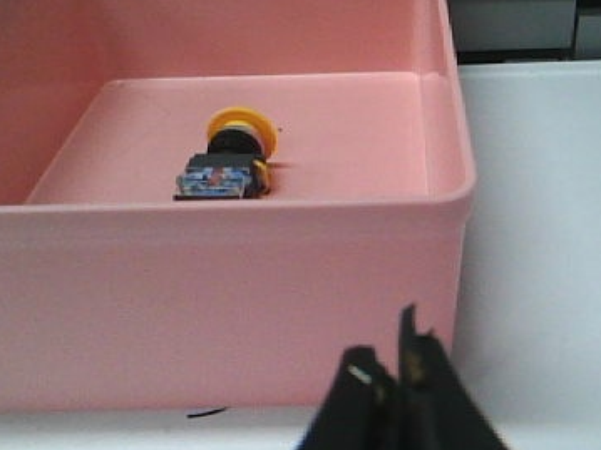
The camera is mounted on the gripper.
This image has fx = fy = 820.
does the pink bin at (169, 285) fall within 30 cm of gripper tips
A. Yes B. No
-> A
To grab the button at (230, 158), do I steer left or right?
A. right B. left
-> B
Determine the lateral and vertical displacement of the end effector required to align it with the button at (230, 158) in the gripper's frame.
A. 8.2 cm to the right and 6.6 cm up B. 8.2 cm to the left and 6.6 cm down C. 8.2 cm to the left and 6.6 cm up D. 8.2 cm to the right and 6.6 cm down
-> B
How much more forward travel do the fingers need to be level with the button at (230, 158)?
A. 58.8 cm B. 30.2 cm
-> B
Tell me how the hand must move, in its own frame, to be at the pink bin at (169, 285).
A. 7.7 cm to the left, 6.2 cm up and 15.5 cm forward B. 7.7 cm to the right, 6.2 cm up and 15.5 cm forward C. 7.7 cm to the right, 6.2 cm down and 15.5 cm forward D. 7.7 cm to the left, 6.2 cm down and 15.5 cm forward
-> D
